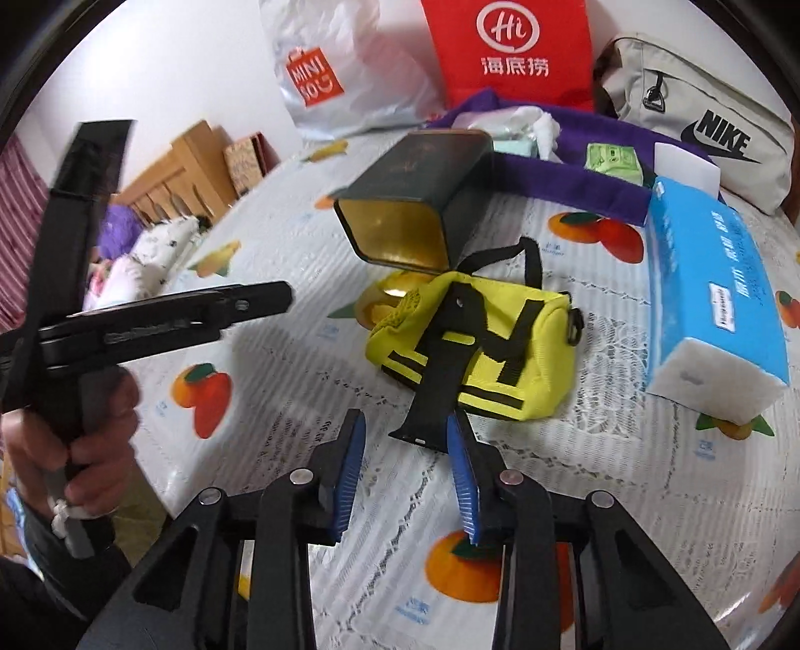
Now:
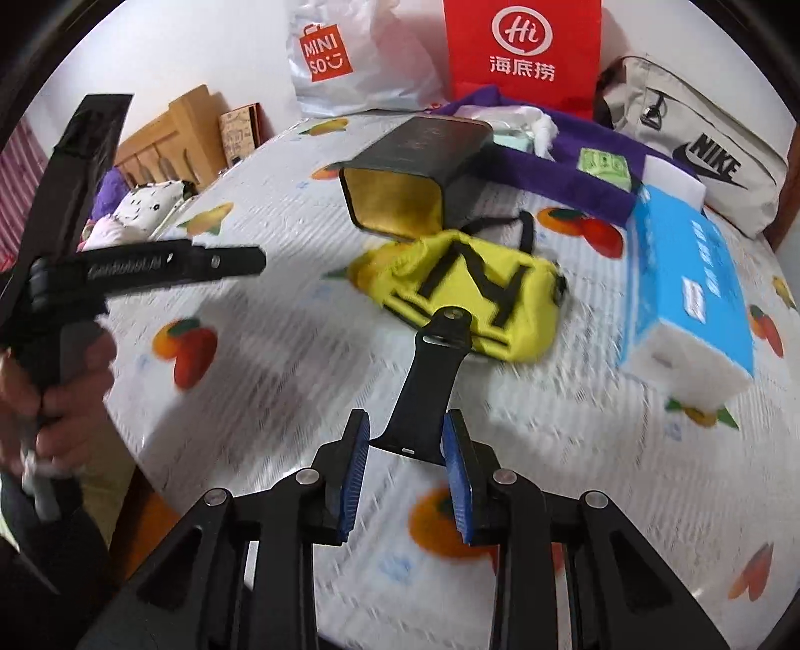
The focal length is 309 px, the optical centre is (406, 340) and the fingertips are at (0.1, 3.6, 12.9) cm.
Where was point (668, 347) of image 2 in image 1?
[696, 364]
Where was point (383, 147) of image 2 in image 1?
[376, 172]
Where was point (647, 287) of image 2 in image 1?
[670, 297]
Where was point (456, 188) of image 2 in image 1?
[457, 206]
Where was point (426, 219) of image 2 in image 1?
[429, 245]
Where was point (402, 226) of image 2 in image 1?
[405, 254]
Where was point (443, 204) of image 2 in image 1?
[443, 227]
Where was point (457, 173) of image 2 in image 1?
[454, 193]
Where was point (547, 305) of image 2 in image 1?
[561, 348]
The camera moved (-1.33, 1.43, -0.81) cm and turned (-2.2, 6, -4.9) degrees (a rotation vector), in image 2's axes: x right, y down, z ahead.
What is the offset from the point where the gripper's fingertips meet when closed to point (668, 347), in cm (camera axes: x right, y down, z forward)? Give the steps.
Match in image 1: (696, 364)
Lens distortion: too large to triangulate
Estimated depth ≈ 11.7 cm
Right of the camera ≈ 13.6 cm
Down from the camera ≈ 0.4 cm
From the fingertips = (right, down, depth) − fingertips = (13.6, 0.4, 11.7) − (0.1, 3.6, 12.9) = (13.5, -3.2, -1.2) cm
Between the fingers? no
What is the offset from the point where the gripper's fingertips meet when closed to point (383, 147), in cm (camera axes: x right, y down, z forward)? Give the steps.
Match in image 1: (376, 172)
Lens distortion: too large to triangulate
Estimated depth ≈ 19.3 cm
Right of the camera ≈ -1.7 cm
Down from the camera ≈ -14.1 cm
From the fingertips = (right, down, depth) − fingertips = (-1.7, -14.1, 19.3) − (0.1, 3.6, 12.9) = (-1.8, -17.7, 6.4) cm
Between the fingers? no
